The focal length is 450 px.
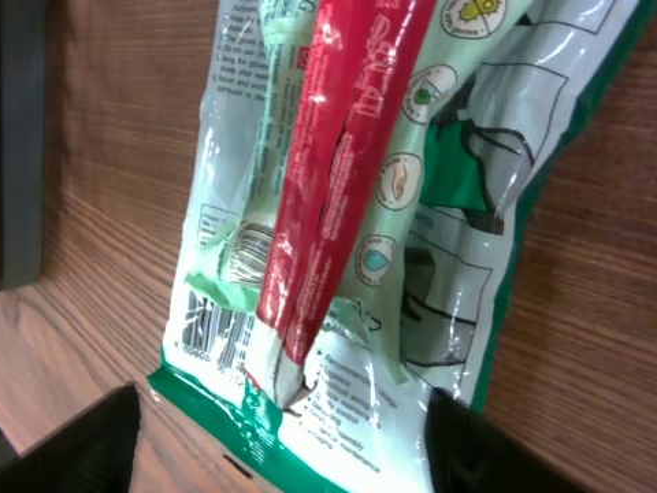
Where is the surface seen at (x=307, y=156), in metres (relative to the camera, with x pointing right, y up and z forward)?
(-0.005, 0.021, 0.103)

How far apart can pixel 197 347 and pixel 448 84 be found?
0.473 ft

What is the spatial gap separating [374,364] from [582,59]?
9.8 cm

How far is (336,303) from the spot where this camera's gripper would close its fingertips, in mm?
35

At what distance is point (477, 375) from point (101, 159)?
22.5 centimetres

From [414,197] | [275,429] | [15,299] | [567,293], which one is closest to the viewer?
[414,197]

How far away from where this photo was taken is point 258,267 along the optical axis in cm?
12.7

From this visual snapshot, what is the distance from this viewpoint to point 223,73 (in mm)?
155

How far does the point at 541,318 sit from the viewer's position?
129mm

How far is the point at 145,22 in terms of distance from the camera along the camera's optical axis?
8.11 inches

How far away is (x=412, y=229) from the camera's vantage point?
0.128 metres

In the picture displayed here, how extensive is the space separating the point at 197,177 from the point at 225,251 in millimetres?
51

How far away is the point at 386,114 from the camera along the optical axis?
91mm

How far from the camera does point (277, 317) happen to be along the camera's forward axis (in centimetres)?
11.4

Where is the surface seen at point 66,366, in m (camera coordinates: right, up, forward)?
(-0.196, -0.090, 0.312)

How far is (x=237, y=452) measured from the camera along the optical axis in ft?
0.597

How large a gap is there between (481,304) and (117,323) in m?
0.222

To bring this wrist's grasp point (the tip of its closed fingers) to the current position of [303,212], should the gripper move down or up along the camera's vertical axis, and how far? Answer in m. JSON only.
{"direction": "up", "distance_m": 0.043}

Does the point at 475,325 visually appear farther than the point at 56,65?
No

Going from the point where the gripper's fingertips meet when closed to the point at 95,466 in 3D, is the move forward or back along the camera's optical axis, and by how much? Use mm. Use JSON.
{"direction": "back", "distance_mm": 25}

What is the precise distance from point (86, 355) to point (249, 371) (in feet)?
0.714

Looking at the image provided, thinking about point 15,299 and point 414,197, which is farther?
point 15,299

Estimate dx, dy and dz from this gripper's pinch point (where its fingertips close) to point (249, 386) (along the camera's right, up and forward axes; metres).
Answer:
(-0.021, -0.021, 0.081)

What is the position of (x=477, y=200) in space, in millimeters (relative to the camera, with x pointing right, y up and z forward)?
(36, 11, 113)

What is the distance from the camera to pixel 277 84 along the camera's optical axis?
0.107 meters

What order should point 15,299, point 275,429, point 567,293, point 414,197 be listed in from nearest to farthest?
point 414,197, point 567,293, point 275,429, point 15,299
